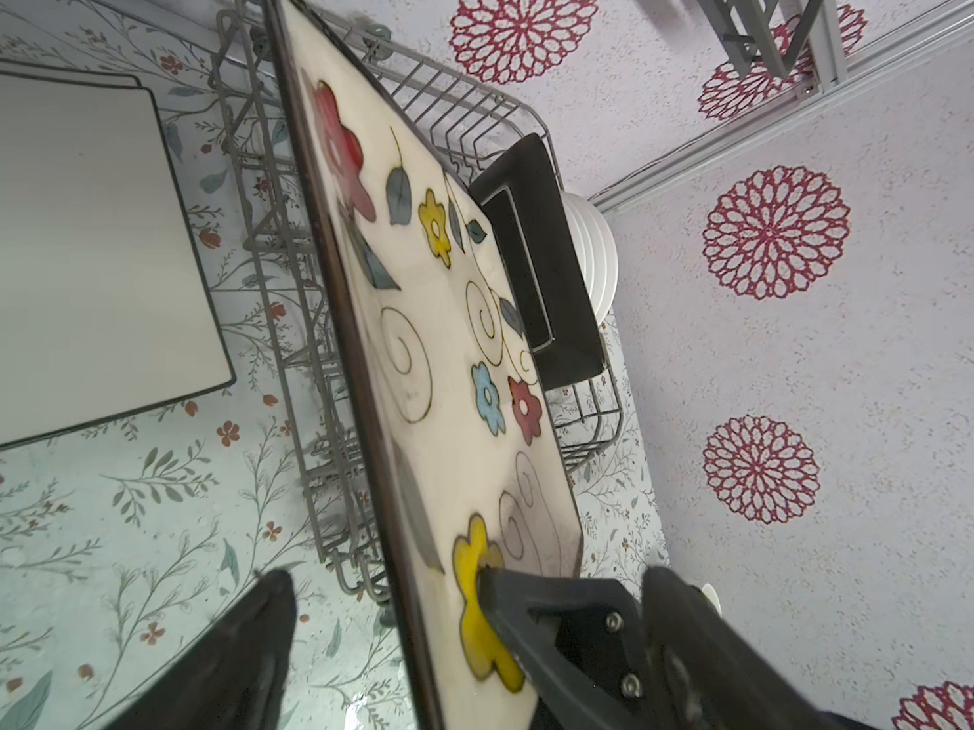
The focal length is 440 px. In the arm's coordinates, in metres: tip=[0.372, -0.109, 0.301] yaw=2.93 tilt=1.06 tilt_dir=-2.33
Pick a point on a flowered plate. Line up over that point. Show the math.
Flowered plate: at (461, 450)
Where the gripper would land: (428, 590)
Offset right in the image ~ 0.030 m
Offset up in the image ~ 0.035 m
Image right, in the arm's axes = (cos(yaw), sin(yaw)) = (cos(2.93), sin(2.93)) = (-0.978, 0.210)
Image up, in the arm's axes = (-sin(yaw), cos(yaw)) = (-0.210, -0.978)
Move = offset right * image right + offset up * image up = 0.030 * (-0.978, 0.210) + 0.035 * (-0.210, -0.978) = (-0.037, -0.028) m
Target = tip + move = (0.372, -0.109) + (-0.037, -0.028) = (0.335, -0.137) m
Length of the move = sqrt((-0.037)**2 + (-0.028)**2) = 0.046 m
Lined up already (within 0.02 m)? 0.046 >= 0.02, so no
